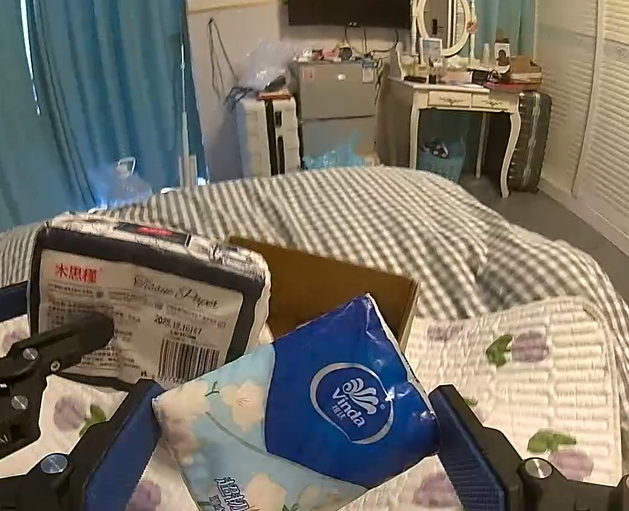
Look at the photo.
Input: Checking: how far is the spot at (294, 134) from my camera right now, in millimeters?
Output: Maybe 1857 mm.
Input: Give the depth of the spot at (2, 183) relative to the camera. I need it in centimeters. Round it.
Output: Somewhere near 130 cm.
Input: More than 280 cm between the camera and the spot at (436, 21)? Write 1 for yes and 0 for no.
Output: 0
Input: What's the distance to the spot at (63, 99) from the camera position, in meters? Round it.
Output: I'd estimate 1.76 m.
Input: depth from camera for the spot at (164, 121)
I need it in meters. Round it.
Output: I'd say 2.06 m.
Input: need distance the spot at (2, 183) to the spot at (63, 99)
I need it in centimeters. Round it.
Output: roughly 73 cm
